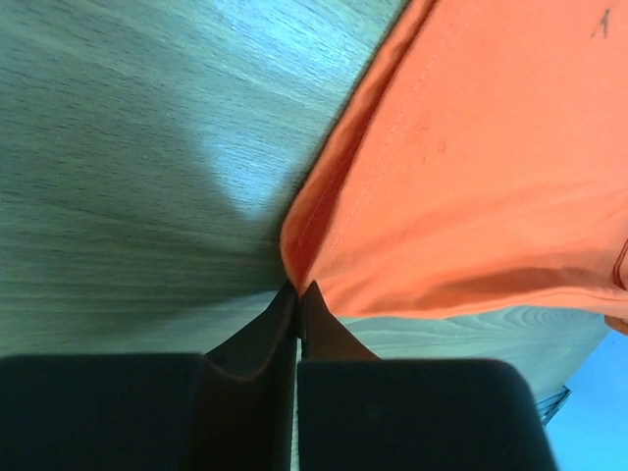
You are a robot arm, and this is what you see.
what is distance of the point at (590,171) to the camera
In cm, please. 24.3 cm
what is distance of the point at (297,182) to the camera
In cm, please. 13.0 cm
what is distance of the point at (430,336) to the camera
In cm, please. 25.7 cm
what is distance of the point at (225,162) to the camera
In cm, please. 11.3 cm
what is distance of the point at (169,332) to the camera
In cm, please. 13.6 cm
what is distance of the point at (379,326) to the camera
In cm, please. 21.3 cm
